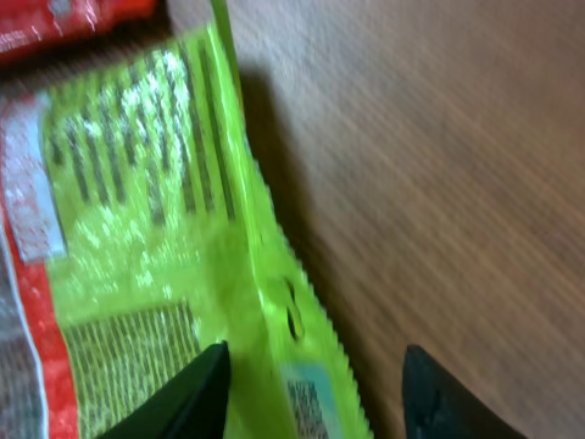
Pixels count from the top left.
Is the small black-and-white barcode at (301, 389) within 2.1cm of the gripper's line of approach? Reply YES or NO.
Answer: YES
